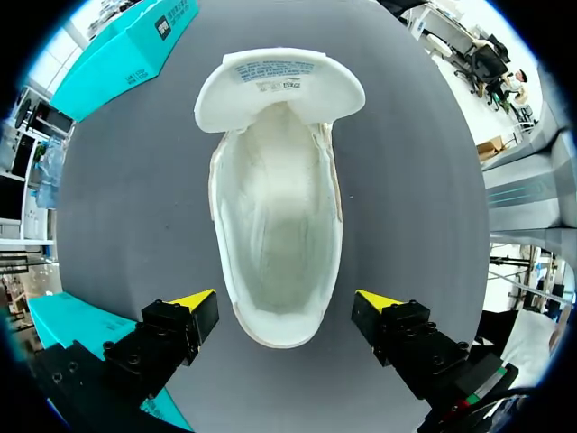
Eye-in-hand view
Query: Of the two, point (x=431, y=216) and point (x=386, y=306), which is closest to the camera?
(A) point (x=386, y=306)
(B) point (x=431, y=216)
Result: (A)
Query: Next: point (x=393, y=103) or point (x=168, y=300), which is closer to the camera?
(A) point (x=168, y=300)
(B) point (x=393, y=103)
Result: (A)
Query: Looking at this photo, what's the depth of point (x=370, y=153)?
(A) 86.6 cm
(B) 21.9 cm
(C) 43.6 cm
Result: (B)
Query: How far from the camera would you say point (x=125, y=191) is?
(A) 5.3 cm
(B) 8.3 cm
(C) 12.9 cm
(D) 20.1 cm
Result: (D)
Query: What is the depth value of point (x=433, y=219)?
(A) 12.5 cm
(B) 66.1 cm
(C) 21.8 cm
(D) 38.0 cm
Result: (C)
Query: Checking: how far is point (x=386, y=306) from point (x=125, y=191)?
(A) 32.0 cm
(B) 19.4 cm
Result: (A)
Query: Estimate how far point (x=433, y=219) lies from point (x=393, y=103) in the physical scene.
(A) 11.1 cm
(B) 19.3 cm
Result: (B)
